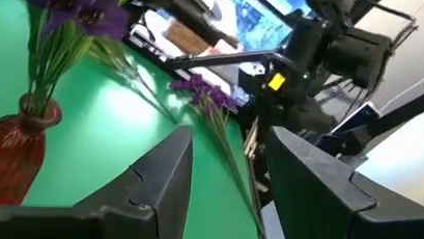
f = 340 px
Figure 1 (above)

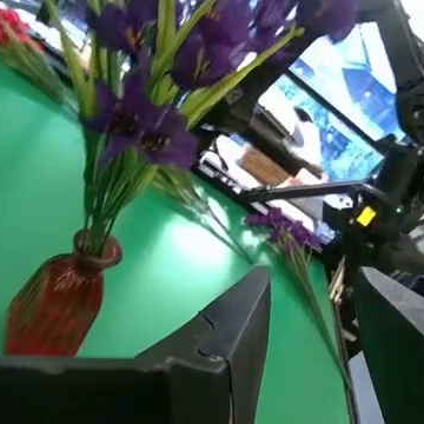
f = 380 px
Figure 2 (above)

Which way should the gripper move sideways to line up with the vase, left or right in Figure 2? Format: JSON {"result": "left"}
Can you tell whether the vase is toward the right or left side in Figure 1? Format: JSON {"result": "left"}
